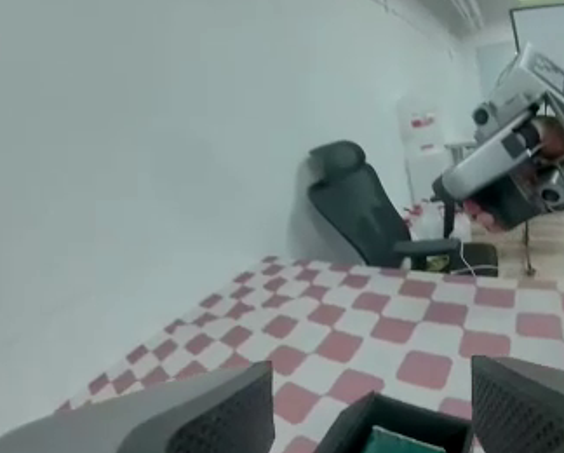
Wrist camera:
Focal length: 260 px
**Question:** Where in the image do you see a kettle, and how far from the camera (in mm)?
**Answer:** I don't see the kettle anywhere in the frame.

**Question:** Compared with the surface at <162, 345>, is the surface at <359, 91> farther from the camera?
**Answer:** Yes

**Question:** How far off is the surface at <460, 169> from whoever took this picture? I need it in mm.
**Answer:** About 159 millimetres.

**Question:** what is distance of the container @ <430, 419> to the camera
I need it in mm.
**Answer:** About 205 millimetres.

